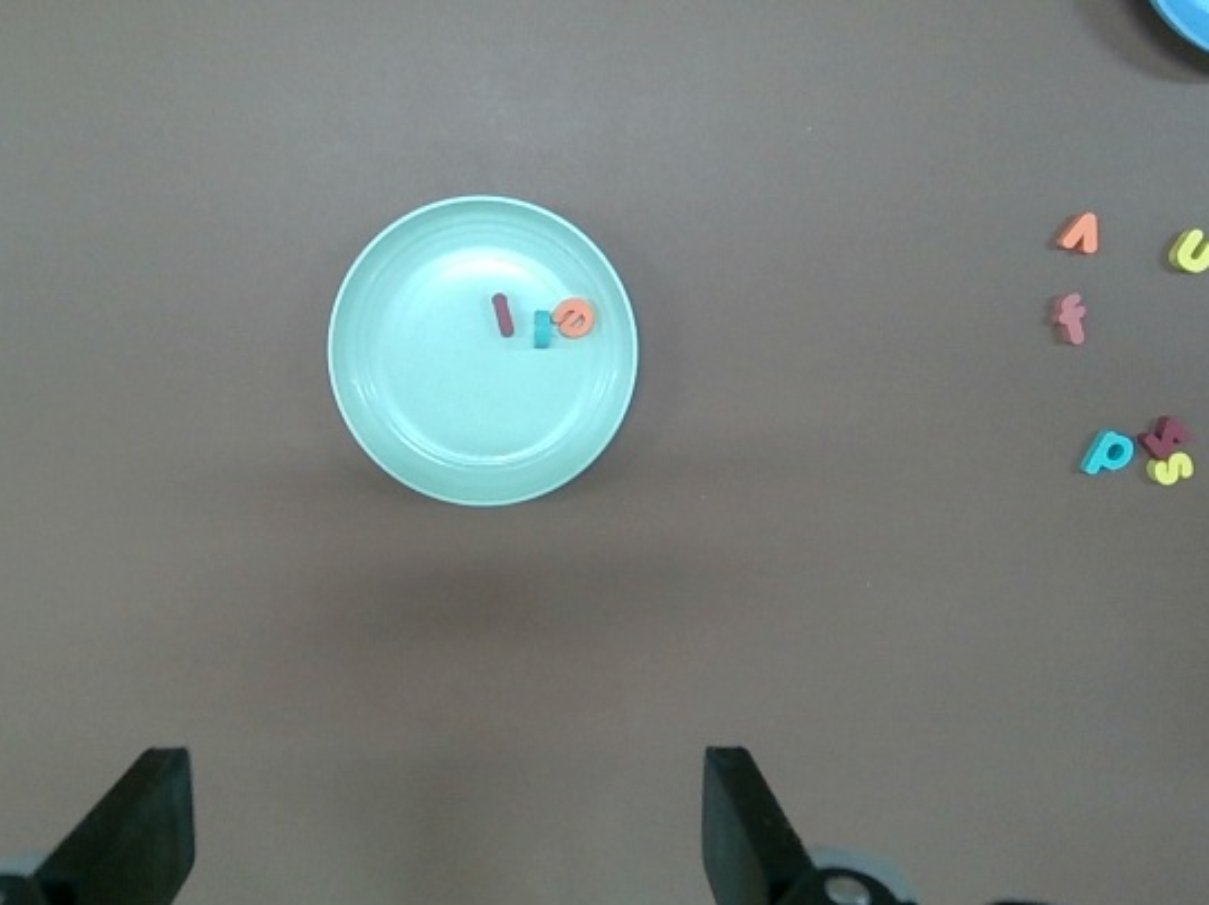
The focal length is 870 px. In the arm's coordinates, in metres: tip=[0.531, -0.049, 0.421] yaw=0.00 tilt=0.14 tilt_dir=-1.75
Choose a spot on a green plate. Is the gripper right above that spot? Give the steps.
Green plate: pixel (486, 418)
Spot straight below the gripper: (505, 391)
Gap right in the image ≈ -0.013 m
Gap up in the image ≈ -0.019 m
Image right, in the arm's axes = (cos(yaw), sin(yaw)) = (cos(0.00), sin(0.00)) = (1.000, 0.000)
Image up, in the arm's axes = (-sin(yaw), cos(yaw)) = (0.000, 1.000)
Move = gap right × image right + gap up × image up = -0.013 × (1.000, 0.000) + (-0.019) × (0.000, 1.000) = (-0.013, -0.019) m
Target = tip + move = (0.531, -0.049) + (-0.013, -0.019) = (0.518, -0.068) m
Length of the move = √((-0.013)² + (-0.019)²) = 0.023 m
Lined up (within 0.02 m)? 0.023 ≥ 0.02, so no
